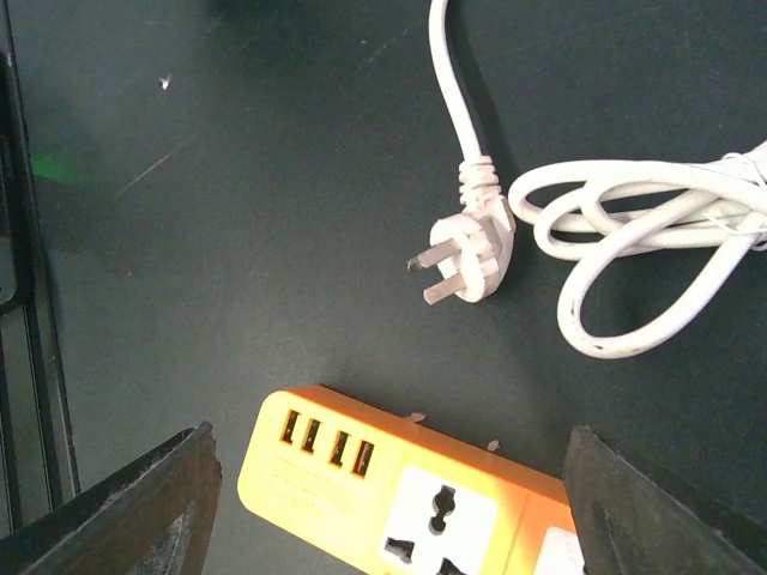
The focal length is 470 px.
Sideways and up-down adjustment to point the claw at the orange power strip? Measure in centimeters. 0.0 cm to the left, then 6.4 cm down
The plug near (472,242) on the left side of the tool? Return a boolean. false
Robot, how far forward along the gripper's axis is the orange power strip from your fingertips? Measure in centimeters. about 4.4 cm
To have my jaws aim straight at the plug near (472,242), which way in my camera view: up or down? up
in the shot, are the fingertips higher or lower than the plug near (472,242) lower
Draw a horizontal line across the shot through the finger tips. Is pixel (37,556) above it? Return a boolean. false
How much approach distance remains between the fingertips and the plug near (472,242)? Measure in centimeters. about 8.9 cm
